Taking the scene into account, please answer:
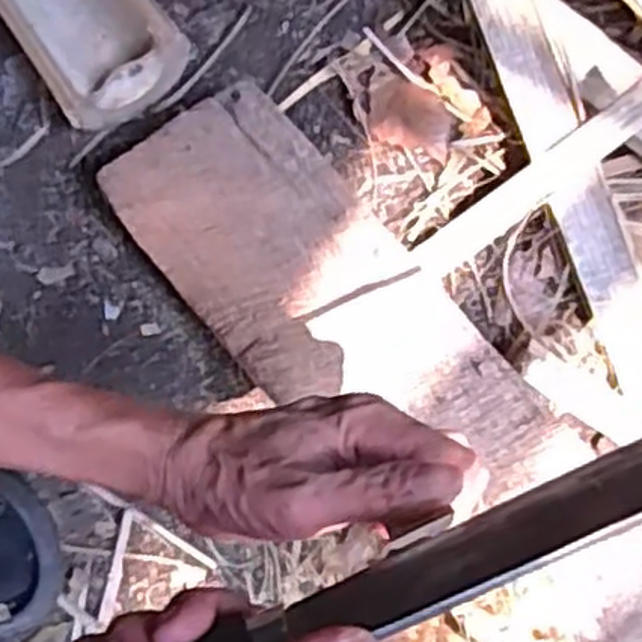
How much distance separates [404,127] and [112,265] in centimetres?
21.2

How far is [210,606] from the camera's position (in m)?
0.311

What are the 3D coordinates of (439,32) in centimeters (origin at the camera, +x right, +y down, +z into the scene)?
(8.1, -19.9, 66.6)

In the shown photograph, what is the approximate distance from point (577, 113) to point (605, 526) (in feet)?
1.261

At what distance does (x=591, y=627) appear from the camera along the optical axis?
1.751 feet

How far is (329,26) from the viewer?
2.172 feet

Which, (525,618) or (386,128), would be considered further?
(386,128)

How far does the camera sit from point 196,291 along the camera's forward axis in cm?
60.4

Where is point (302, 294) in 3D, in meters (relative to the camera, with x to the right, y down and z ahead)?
(-0.012, -0.016, 0.583)

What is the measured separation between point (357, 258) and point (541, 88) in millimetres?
163

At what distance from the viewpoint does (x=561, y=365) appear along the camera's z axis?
591 millimetres

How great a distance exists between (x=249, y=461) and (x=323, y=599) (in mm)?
67

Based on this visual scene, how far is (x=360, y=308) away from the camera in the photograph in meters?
0.578

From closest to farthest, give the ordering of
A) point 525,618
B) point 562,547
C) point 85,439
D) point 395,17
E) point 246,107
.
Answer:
point 562,547, point 85,439, point 525,618, point 246,107, point 395,17

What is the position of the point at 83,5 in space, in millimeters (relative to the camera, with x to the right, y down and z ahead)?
(-162, -216, 655)

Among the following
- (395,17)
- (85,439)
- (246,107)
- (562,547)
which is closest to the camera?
(562,547)

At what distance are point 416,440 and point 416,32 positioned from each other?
0.389 meters

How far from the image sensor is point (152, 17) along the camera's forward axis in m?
0.612

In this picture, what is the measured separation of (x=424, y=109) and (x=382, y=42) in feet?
0.192

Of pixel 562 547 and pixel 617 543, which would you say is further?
pixel 617 543

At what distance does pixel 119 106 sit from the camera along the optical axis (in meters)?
0.622

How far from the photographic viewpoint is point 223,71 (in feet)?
2.142
